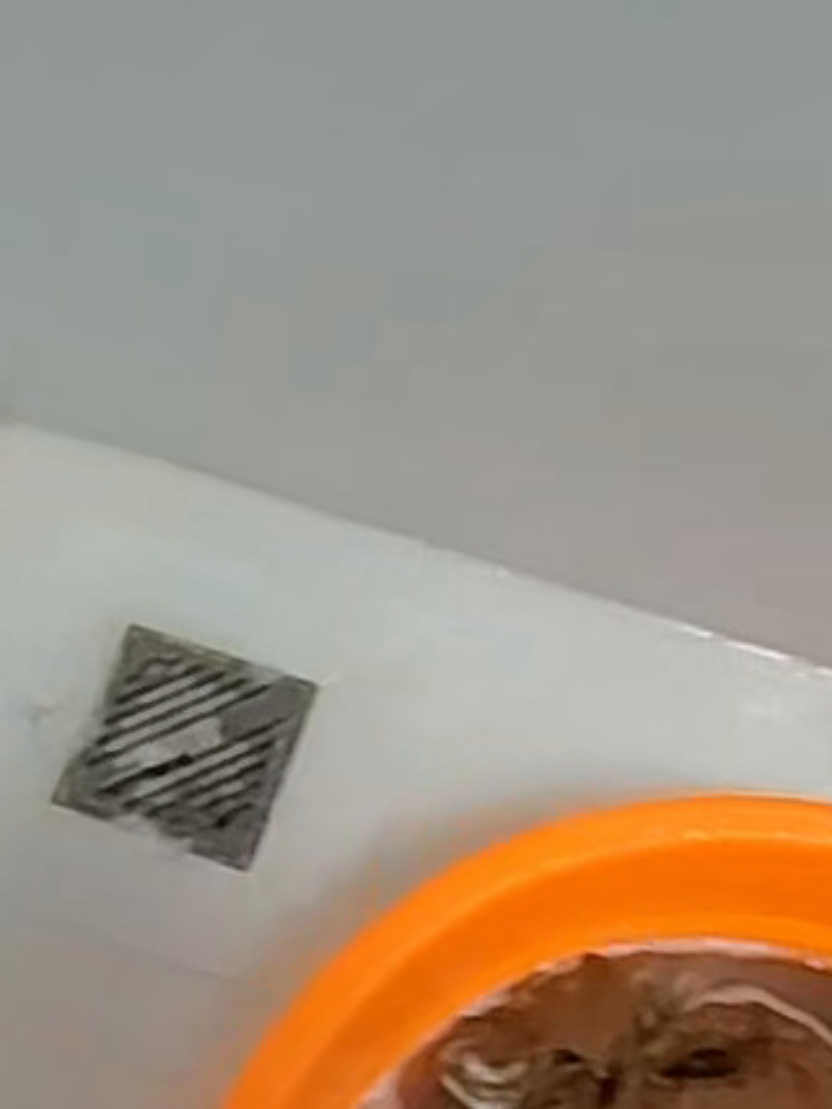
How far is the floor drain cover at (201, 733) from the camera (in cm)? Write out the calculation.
Opposite edges: (91, 713), (284, 783)
Real span ≈ 9.2 cm
Span in pixels = sqrt((284 - 91)^2 + (783 - 713)^2) = 205 px
Focal length ≈ 1600 px
Depth = focal length * real span / span in pixels = 1600 * 9.2 / 205 = 71.8 cm
